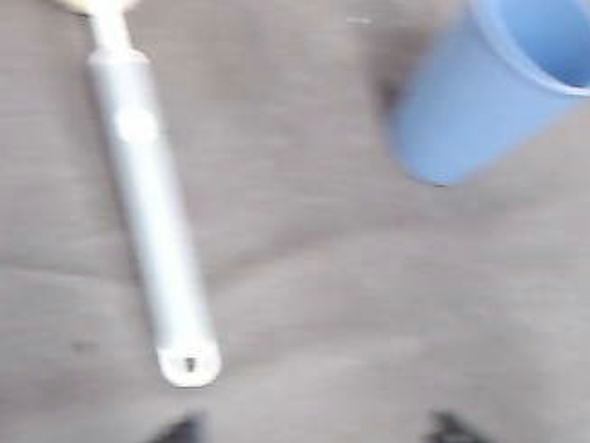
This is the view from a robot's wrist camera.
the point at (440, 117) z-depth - 436 millimeters
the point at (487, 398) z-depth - 409 millimeters
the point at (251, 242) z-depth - 395 millimeters
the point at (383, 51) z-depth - 502 millimeters
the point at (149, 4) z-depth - 441 millimeters
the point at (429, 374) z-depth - 401 millimeters
